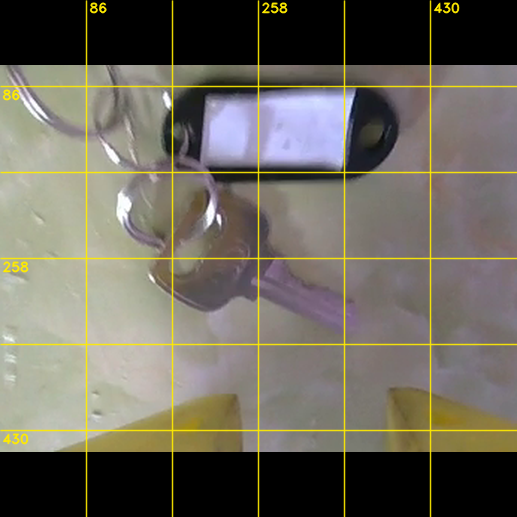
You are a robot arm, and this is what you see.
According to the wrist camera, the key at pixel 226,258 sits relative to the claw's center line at 0.7 centimetres up.
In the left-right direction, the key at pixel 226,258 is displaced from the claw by 1.8 centimetres left.
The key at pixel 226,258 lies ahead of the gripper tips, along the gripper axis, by 3.7 centimetres.
